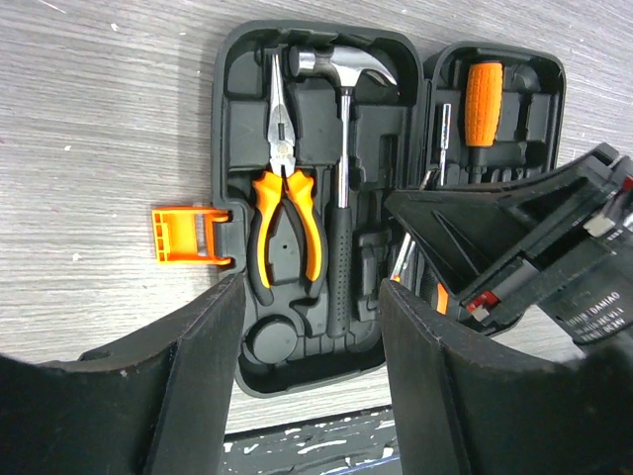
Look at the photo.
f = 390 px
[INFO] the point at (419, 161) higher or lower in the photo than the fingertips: higher
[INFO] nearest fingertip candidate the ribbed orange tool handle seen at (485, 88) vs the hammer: hammer
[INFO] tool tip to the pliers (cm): 11.6
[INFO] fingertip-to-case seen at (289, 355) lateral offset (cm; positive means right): -1.9
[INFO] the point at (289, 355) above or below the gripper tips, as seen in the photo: below
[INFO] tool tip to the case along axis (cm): 3.9
